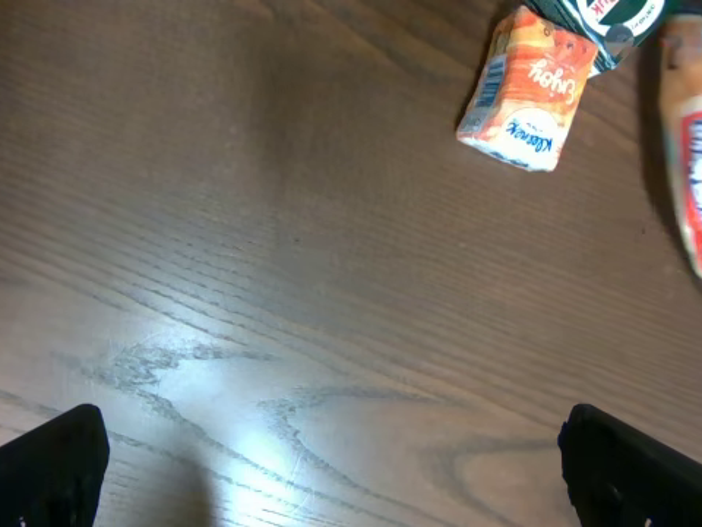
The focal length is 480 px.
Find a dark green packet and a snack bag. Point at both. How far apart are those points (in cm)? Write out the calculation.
Dark green packet: pixel (616, 22), depth ~ 25.1 cm
Snack bag: pixel (516, 123), depth ~ 24.8 cm
Difference in the image plane ~ 7.8 cm
Depth difference = 25.1 - 24.8 = 0.3 cm
Total distance = sqrt(difference in the image plane**2 + depth difference**2) = sqrt(7.8**2 + 0.3**2) = 7.8 cm
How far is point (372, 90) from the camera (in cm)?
26.8
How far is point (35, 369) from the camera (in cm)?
26.4
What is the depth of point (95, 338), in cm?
26.6
